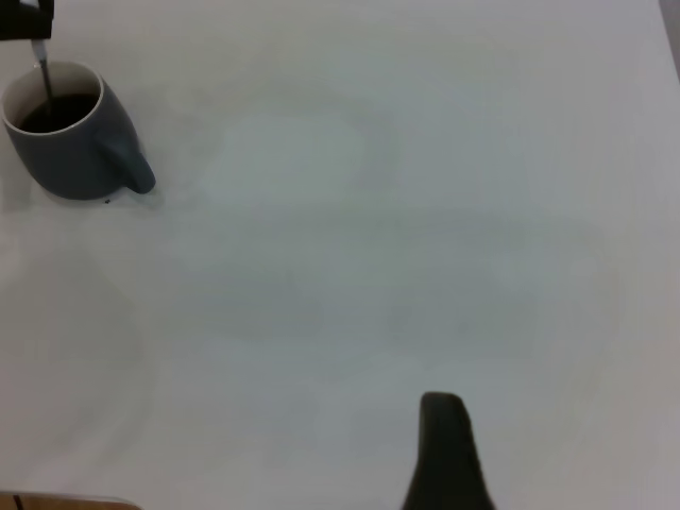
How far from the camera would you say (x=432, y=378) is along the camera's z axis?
0.492 m

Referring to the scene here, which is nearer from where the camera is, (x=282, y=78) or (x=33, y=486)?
(x=33, y=486)

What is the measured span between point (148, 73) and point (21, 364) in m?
0.313

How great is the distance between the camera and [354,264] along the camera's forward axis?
54.3 cm

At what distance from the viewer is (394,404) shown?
0.483 meters

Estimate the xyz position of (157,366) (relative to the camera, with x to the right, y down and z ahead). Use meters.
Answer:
(-0.136, 0.081, 0.500)

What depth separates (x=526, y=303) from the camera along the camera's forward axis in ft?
1.715

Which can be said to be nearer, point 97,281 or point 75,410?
point 75,410

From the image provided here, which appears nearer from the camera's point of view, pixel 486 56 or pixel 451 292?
pixel 451 292

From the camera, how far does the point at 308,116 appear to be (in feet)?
2.050

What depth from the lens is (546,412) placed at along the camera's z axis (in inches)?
18.84

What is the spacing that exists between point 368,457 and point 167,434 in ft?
0.482

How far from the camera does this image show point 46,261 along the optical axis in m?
0.547

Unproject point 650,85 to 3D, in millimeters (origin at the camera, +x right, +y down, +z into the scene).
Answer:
(310, -172, 640)

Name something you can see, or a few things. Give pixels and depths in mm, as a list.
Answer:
- cup (69, 149): 523 mm

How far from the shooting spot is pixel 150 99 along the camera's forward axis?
0.637 m

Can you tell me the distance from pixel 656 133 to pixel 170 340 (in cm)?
47.7

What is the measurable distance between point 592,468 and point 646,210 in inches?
9.26
